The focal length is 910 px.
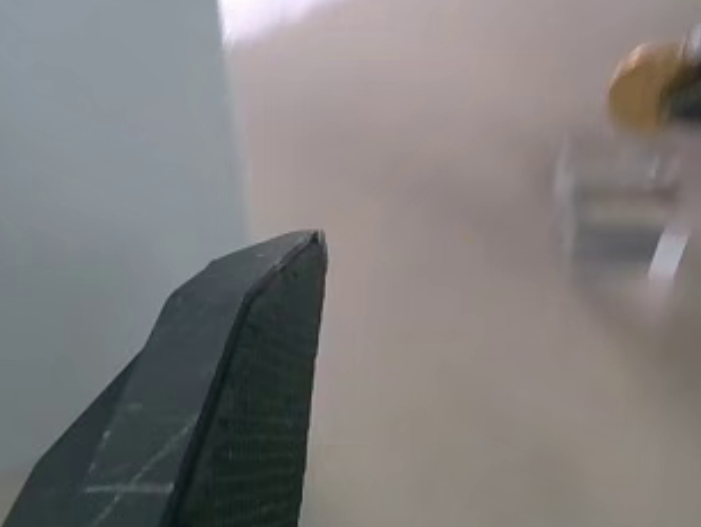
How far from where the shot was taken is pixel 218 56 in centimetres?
14.5

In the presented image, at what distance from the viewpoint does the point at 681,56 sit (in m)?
0.214

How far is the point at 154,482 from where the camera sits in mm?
63

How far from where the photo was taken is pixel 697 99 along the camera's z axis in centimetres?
21.2

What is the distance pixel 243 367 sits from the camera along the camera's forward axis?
72 millimetres
